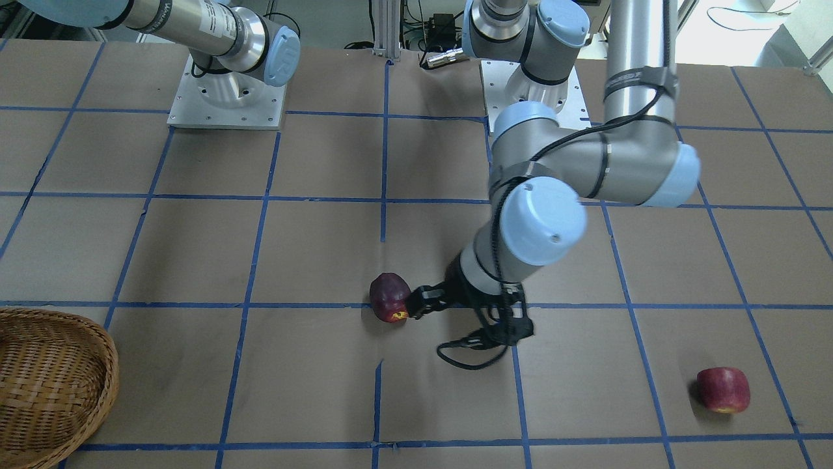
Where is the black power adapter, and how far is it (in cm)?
(441, 30), 223.2 cm
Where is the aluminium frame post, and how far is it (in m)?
(386, 12), 1.086 m
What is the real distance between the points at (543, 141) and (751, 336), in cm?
68.7
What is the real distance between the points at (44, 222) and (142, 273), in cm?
24.8
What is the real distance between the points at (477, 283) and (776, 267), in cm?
78.8
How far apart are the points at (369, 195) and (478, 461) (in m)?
0.552
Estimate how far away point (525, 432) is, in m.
0.753
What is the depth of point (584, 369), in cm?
81.2
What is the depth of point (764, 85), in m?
1.219
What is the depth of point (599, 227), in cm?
95.8
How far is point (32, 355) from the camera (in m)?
0.759
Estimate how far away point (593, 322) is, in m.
0.860
